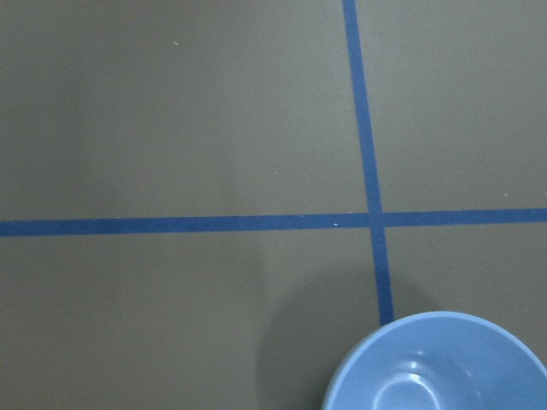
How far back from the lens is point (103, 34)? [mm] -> 300 mm.
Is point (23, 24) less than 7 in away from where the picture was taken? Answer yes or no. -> no
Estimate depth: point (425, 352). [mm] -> 262 mm or so.
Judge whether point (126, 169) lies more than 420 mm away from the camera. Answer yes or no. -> no
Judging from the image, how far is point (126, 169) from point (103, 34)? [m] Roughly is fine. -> Roughly 0.11 m in a straight line.
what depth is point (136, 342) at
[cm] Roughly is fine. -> The camera is 26 cm from point (136, 342).
